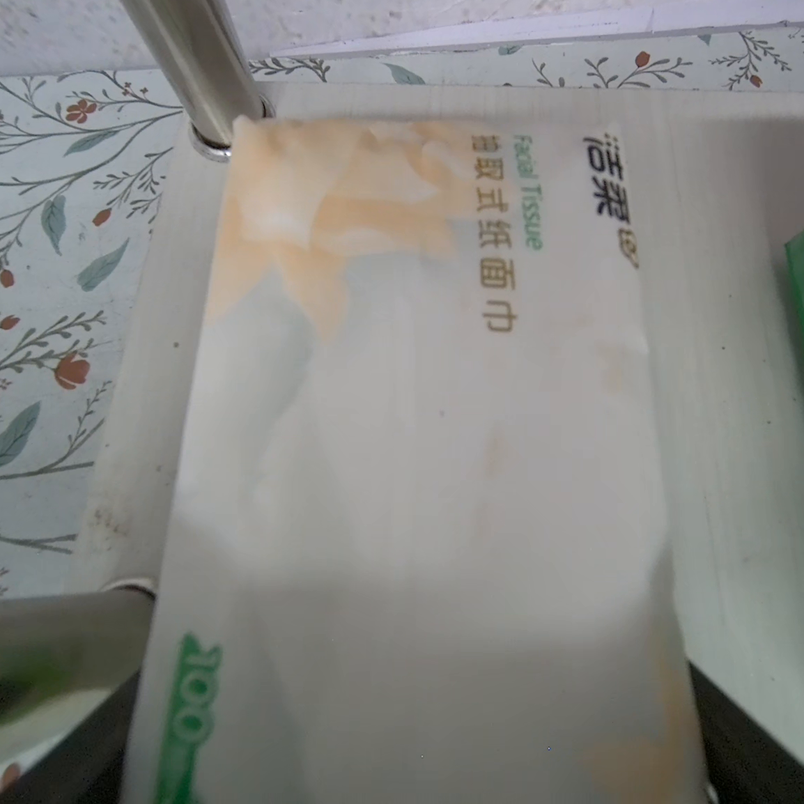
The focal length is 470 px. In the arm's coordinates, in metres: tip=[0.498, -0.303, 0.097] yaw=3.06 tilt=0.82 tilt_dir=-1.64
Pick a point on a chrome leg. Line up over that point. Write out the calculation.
Chrome leg: at (197, 53)
Going straight down, the gripper lands at: (432, 608)
Error right in the image ≈ -0.068 m
Error up in the image ≈ 0.150 m
Image right, in the arm's axes = (cos(yaw), sin(yaw)) = (cos(3.06), sin(3.06)) = (-0.997, 0.082)
Image up, in the arm's axes = (-sin(yaw), cos(yaw)) = (-0.082, -0.997)
Move = error right × image right + error up × image up = -0.068 × (-0.997, 0.082) + 0.150 × (-0.082, -0.997) = (0.055, -0.155) m
Target = tip + move = (0.498, -0.303) + (0.055, -0.155) = (0.553, -0.458) m
Length of the move = √(0.055² + (-0.155)²) = 0.164 m
Already lined up (within 0.02 m)? 0.164 ≥ 0.02, so no
